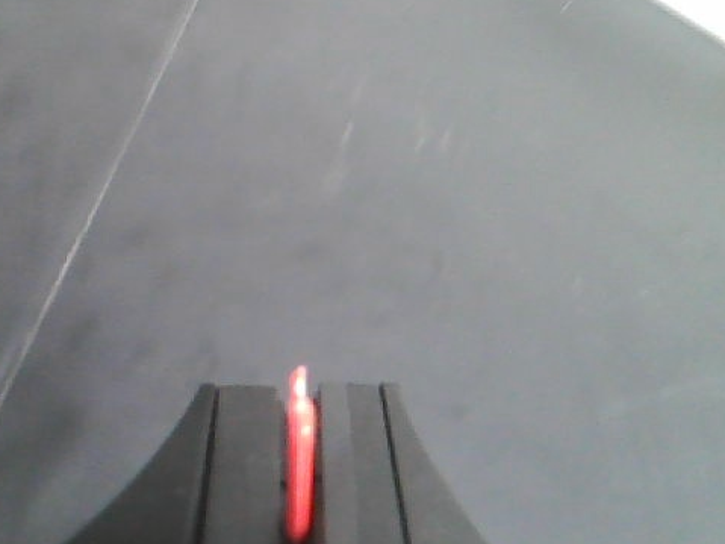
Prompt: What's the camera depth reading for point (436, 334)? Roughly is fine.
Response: Roughly 10 inches from the viewpoint.

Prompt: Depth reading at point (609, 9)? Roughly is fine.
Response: That's 15 inches.

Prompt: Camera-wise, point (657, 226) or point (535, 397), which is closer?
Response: Point (535, 397) is nearer.

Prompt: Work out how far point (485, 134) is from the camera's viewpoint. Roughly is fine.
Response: The depth is 12 inches.

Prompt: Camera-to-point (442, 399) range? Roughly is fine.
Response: 10 inches from the camera.

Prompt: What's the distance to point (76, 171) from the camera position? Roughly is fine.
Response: Somewhere near 9 inches.

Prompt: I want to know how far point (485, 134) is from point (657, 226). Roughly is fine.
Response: Roughly 3 inches.

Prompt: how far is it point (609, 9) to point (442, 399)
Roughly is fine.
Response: Around 10 inches, point to point.

